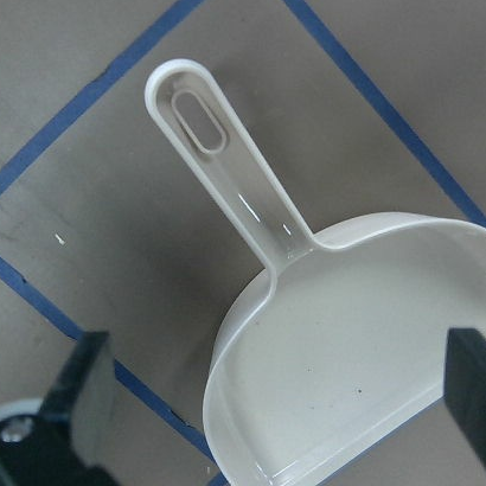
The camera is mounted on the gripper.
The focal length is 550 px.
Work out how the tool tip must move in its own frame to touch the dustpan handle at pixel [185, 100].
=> 4.7cm left, 6.1cm up, 18.5cm forward
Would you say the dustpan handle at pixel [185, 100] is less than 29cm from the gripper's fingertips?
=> yep
